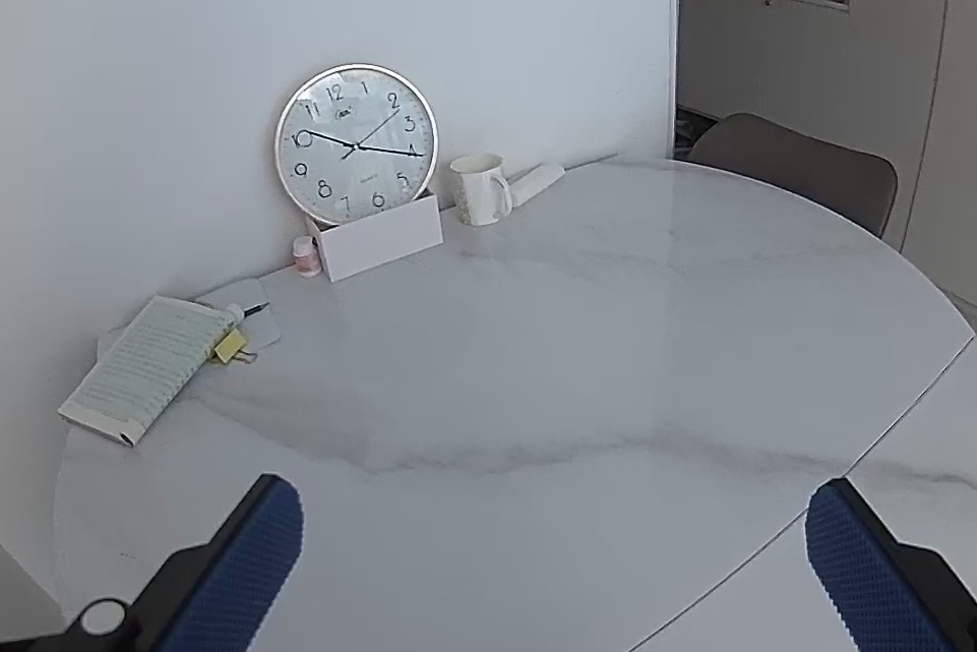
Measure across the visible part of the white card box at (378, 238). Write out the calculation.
True span: about 19.0 cm
Edges: (320, 253), (440, 223)
Span in pixels = sqrt((440 - 320)^2 + (253 - 223)^2) = 124 px
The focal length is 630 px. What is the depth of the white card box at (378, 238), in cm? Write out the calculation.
Depth = focal length * true span / span in pixels = 630 * 19.0 / 124 = 96.5 cm
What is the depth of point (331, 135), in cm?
87.1
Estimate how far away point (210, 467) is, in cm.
60.5
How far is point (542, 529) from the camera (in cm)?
54.3
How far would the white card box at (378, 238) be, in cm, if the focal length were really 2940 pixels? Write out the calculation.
Depth = focal length * true span / span in pixels = 2940 * 19.0 / 124 = 450.5 cm
